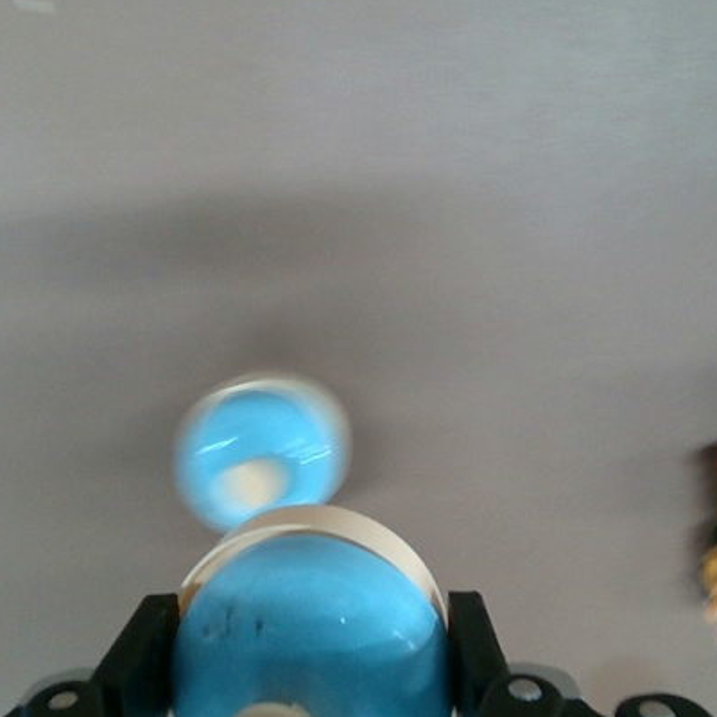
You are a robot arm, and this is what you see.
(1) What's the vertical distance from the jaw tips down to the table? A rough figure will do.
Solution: approximately 133 millimetres
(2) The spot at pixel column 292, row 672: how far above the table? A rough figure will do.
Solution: approximately 168 millimetres
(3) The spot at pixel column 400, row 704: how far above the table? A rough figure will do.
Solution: approximately 167 millimetres
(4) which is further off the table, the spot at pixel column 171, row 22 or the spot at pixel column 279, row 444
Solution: the spot at pixel column 279, row 444
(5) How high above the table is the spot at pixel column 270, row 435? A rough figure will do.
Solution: approximately 32 millimetres
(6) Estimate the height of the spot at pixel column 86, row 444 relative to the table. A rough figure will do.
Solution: approximately 0 millimetres
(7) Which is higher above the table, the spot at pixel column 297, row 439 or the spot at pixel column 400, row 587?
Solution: the spot at pixel column 400, row 587
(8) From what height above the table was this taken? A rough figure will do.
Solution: approximately 271 millimetres
